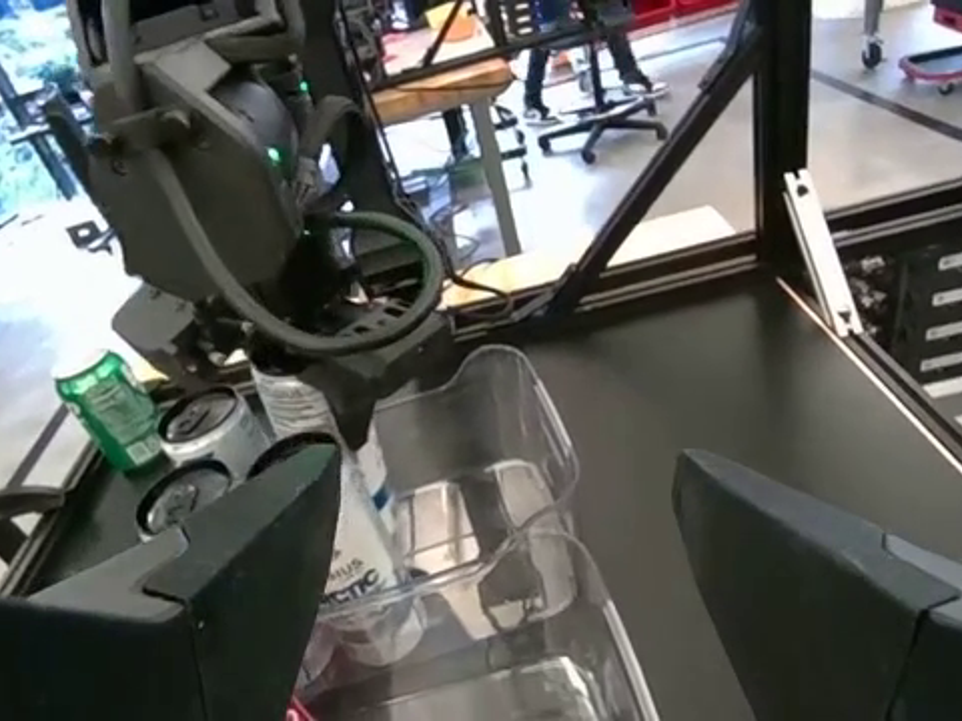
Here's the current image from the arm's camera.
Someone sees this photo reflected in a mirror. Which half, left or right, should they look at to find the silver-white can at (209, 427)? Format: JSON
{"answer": "right"}

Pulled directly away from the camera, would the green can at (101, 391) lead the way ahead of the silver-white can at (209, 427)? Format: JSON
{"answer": "yes"}

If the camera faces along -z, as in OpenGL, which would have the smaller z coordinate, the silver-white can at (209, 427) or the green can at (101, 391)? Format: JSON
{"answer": "the green can"}

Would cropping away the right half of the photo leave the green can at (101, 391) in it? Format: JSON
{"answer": "yes"}

